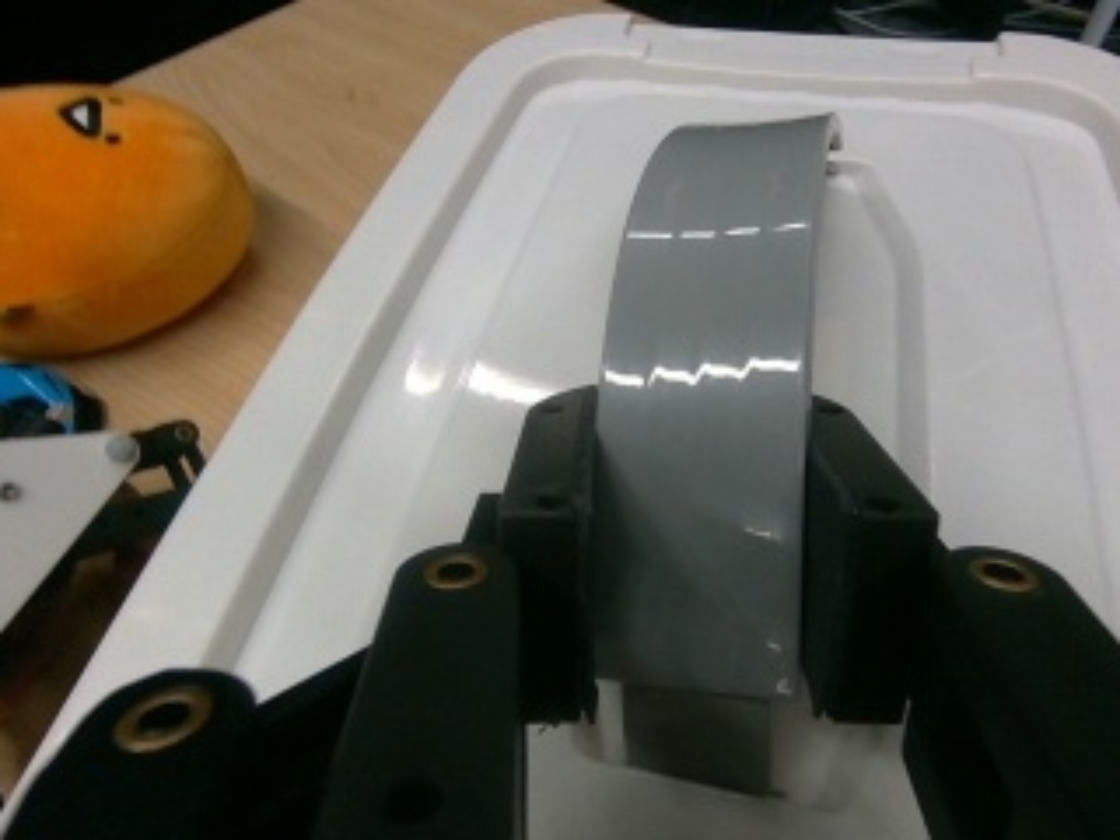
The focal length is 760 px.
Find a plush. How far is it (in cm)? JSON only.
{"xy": [50, 211], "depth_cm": 28.9}
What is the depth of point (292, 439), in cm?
12.1
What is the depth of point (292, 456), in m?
0.119
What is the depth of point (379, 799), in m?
0.047
